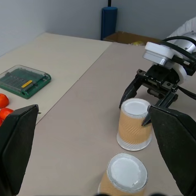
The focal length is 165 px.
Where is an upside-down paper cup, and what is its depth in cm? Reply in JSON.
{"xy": [135, 124], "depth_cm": 28.3}
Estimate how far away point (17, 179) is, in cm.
7.1
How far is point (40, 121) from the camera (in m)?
0.39
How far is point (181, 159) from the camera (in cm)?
7.2
